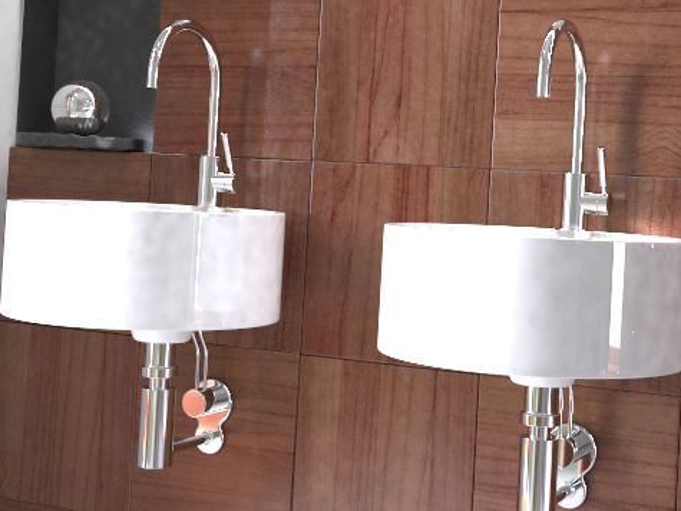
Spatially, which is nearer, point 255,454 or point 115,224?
point 115,224

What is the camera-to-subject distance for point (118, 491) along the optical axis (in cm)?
229

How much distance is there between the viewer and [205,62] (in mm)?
2193

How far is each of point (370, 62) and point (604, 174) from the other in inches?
18.0

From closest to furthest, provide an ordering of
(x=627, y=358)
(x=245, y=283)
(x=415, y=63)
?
(x=627, y=358) < (x=245, y=283) < (x=415, y=63)

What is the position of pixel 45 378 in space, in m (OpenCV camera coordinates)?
(-0.52, 0.22, 2.37)

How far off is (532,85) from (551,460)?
567 millimetres

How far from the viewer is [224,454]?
2.19 m

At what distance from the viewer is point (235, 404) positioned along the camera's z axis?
218cm

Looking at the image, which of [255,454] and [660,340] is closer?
[660,340]

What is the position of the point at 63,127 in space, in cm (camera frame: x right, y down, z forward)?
(-48, -23, 228)

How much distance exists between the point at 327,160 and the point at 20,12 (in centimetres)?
70

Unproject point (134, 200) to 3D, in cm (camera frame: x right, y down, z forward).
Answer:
(-36, -10, 227)

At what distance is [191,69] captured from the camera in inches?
86.9

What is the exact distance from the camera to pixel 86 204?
2147 millimetres

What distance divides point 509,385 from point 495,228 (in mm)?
246

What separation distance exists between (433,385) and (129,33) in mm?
914

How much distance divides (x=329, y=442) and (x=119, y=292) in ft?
1.59

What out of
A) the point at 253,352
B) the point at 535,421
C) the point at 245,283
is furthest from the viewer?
the point at 253,352

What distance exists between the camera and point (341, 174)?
208 cm

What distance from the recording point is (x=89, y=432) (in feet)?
7.61

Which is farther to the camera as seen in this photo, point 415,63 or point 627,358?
point 415,63

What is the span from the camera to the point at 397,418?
2.04 m
